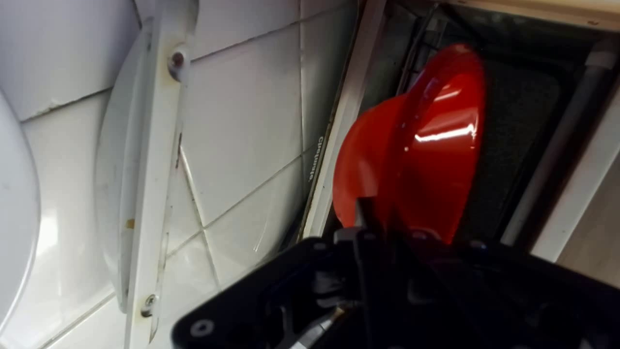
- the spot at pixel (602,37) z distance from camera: 214 mm
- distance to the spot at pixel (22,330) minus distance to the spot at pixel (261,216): -130 mm
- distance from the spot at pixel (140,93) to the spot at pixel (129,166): 32 mm
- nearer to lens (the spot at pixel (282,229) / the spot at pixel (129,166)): The spot at pixel (129,166)
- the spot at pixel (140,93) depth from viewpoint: 140 mm
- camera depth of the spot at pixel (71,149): 155 mm
